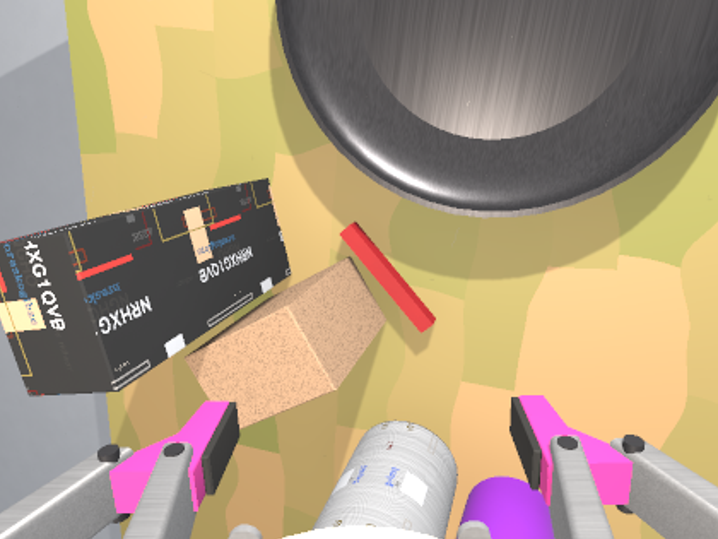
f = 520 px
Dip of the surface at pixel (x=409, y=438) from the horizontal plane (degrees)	90
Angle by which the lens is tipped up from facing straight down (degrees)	26
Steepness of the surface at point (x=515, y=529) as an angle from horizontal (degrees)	88
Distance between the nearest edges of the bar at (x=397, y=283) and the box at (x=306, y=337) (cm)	0.7
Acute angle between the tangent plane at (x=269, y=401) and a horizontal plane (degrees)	0
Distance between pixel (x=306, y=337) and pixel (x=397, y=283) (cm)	7.7
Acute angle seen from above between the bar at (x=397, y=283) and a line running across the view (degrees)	48
